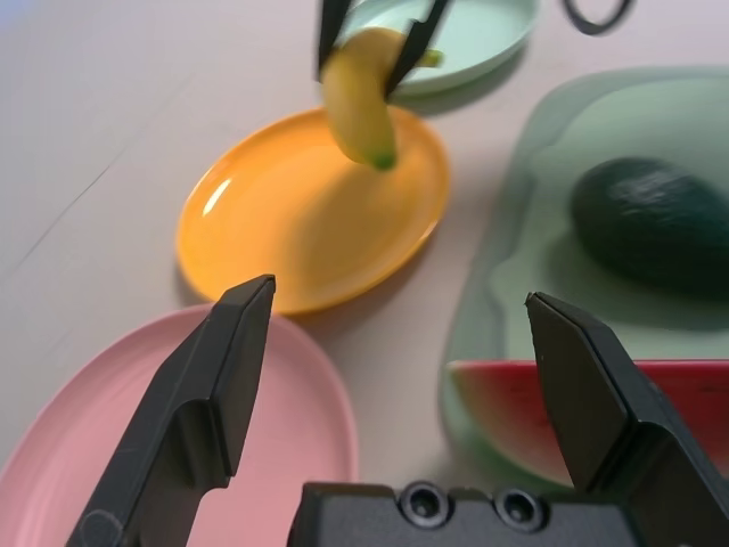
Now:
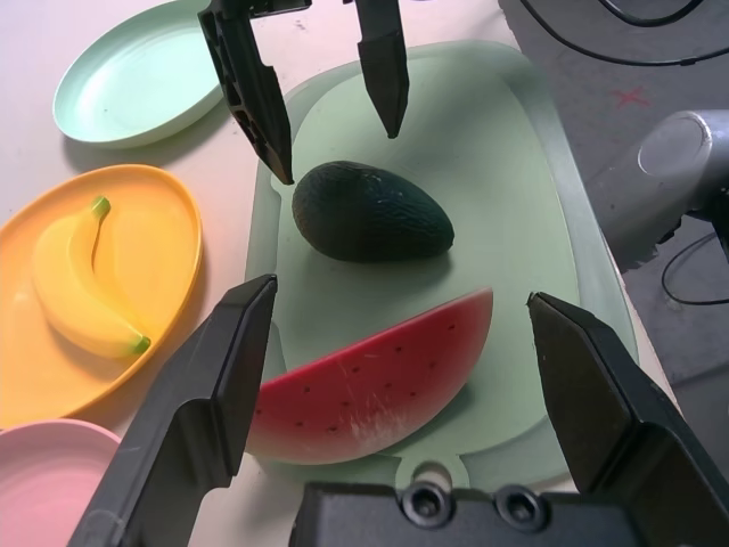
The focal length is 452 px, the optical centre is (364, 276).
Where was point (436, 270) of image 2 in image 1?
[712, 316]
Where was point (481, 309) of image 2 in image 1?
out of view
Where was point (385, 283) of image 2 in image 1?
[641, 309]
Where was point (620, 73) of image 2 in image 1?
out of view
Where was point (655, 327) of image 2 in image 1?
out of view
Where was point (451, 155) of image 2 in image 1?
out of view
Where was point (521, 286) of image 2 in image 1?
out of view
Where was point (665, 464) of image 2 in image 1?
on the gripper
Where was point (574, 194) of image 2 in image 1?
out of view
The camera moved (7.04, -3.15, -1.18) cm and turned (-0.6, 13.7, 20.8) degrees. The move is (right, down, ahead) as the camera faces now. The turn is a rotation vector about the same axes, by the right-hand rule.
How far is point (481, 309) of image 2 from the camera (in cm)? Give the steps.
Match in image 1: out of view, so can't triangulate
Depth by eye ≈ 18.8 cm
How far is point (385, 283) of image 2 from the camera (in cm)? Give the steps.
Match in image 1: (641, 309)
Lens distortion: small
Corrected for the turn = (641, 309) rotated by (0.6, -13.7, -20.8) degrees = (505, 229)
Parallax in x = 505 - 385 = 120 px
Pixels from centre = 505 - 364 = 141 px
Depth = (focal length × move right - pixels from centre × move ahead) / parallax = (452 × 7.04 - 141 × (-1.18)) / 120 = (3182.08 - (-166.38)) / 120 = 3348.46 / 120 = 27.9 cm
